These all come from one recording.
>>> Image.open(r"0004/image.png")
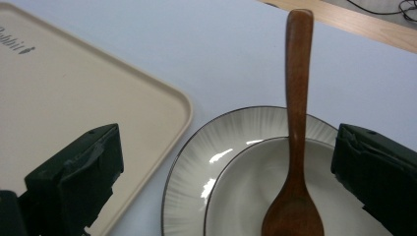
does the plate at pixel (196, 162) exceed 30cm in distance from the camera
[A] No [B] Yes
A
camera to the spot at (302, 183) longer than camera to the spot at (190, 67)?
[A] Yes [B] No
B
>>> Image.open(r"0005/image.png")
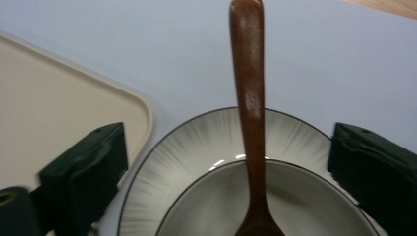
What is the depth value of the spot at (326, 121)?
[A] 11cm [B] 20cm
B
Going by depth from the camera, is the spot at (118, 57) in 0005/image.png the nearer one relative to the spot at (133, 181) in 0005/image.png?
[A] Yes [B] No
B
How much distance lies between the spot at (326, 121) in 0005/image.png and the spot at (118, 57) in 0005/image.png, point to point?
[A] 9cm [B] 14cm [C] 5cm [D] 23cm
D
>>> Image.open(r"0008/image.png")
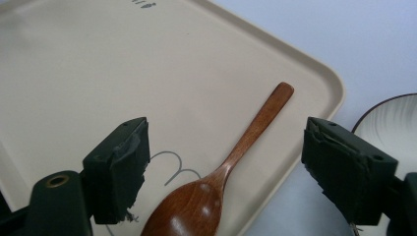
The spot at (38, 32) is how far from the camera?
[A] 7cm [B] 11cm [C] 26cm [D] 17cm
C
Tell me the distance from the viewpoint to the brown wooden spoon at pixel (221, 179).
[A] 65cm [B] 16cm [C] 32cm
B
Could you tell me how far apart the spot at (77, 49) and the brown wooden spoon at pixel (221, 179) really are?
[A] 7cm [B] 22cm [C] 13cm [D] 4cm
B
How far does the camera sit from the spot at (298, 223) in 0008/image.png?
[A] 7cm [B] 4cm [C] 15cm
C
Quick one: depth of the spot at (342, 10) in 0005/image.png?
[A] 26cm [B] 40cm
A
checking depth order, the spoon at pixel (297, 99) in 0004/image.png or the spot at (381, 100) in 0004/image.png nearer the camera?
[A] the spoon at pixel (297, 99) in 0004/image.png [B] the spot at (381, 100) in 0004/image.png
A
